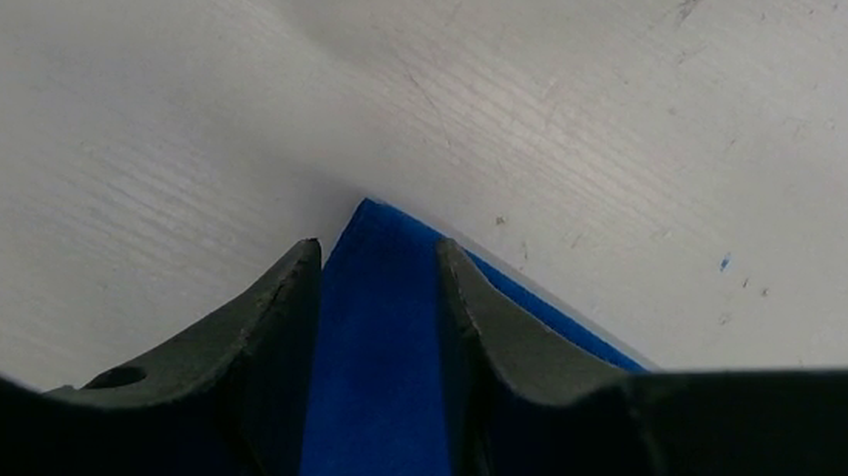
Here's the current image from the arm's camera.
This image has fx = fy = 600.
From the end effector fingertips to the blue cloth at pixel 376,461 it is 84 mm.
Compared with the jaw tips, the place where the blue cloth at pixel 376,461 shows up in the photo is lower.
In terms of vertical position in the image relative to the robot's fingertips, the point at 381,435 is further down.
